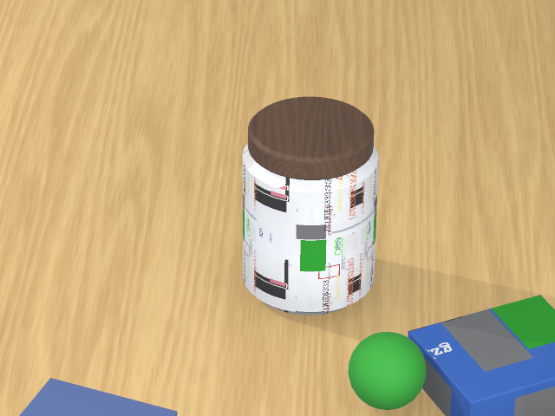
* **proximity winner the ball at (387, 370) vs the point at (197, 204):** The ball at (387, 370)
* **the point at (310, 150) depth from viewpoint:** 1.23 m
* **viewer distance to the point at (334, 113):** 1.27 m
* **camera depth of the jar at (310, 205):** 1.24 m
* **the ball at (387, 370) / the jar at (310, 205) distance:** 0.11 m
